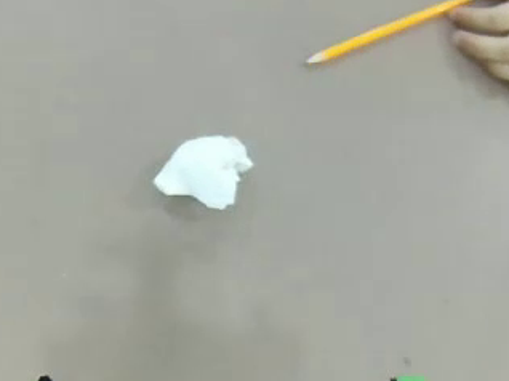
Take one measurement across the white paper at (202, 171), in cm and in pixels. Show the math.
Real size ≈ 4.1 cm
Edges: (195, 198), (213, 137)
Apparent size = sqrt((213 - 195)^2 + (198 - 137)^2) = 64 px
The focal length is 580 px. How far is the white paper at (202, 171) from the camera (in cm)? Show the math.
Distance from the camera = focal length * real size / apparent size = 580 * 4.1 / 64 = 37.2 cm
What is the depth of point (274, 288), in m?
0.384
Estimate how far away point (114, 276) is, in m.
0.371
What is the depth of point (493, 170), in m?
0.421
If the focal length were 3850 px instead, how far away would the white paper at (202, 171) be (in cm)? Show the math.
Distance from the camera = focal length * real size / apparent size = 3850 * 4.1 / 64 = 246.6 cm
